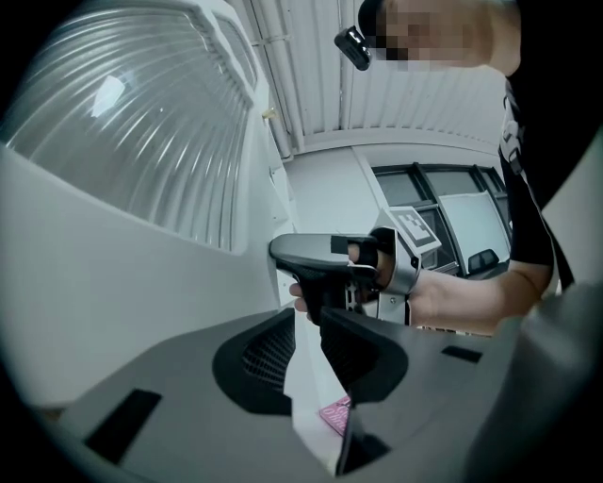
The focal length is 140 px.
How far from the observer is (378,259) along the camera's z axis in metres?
0.130

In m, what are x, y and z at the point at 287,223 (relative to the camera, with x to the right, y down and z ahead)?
(-0.068, -0.074, 0.591)

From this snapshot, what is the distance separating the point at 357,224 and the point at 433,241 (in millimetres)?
1099

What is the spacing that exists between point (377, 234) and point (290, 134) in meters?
1.384

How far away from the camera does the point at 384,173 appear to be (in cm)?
171.0

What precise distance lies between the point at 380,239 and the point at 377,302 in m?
0.062

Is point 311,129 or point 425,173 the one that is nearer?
point 311,129

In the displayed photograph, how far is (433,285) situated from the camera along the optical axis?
117mm

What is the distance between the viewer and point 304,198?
4.234 feet

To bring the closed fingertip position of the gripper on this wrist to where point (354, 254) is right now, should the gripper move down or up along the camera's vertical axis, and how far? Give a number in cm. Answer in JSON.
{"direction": "up", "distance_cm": 4.0}

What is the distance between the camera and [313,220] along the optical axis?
1.213 metres

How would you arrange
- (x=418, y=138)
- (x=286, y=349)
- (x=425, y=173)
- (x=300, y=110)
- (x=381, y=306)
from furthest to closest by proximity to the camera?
1. (x=425, y=173)
2. (x=418, y=138)
3. (x=300, y=110)
4. (x=381, y=306)
5. (x=286, y=349)

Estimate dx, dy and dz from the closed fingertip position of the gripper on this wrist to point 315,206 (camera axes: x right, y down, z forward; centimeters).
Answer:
(9.4, -36.4, 114.7)

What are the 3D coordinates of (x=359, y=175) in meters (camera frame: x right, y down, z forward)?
(0.570, -0.664, 1.331)

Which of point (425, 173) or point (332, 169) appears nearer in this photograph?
point (332, 169)

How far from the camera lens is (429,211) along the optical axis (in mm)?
1454

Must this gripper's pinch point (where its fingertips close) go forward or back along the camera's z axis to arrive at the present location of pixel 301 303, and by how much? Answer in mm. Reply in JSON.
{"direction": "forward", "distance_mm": 49}

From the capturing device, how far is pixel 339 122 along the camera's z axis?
1.332 m

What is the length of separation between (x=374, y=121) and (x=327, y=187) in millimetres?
1098

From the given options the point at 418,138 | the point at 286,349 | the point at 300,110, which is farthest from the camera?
the point at 418,138

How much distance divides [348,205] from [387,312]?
4.039 ft

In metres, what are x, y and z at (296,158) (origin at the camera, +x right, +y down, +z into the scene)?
(-0.086, -0.934, 1.472)

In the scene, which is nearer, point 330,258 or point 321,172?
point 330,258

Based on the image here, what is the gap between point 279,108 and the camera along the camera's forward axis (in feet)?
2.936

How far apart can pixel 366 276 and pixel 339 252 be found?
0.042 meters

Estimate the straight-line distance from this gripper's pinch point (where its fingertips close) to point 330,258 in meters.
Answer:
0.042

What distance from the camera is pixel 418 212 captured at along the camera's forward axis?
146.4 cm
